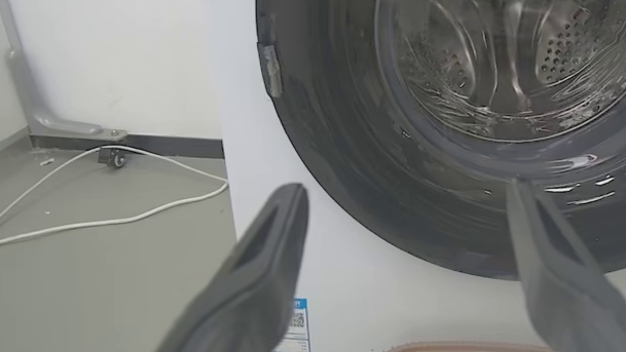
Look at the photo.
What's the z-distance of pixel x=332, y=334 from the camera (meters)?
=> Approximately 0.661 meters.
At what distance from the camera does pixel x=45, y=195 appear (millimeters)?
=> Its depth is about 1193 millimeters.
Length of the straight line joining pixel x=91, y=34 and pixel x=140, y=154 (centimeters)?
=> They're about 28.7 centimeters apart.
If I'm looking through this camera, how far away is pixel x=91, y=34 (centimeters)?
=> The depth is 118.9 centimeters.
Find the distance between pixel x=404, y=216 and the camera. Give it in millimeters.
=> Roughly 501 millimeters.
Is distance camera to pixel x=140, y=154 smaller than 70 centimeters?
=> no
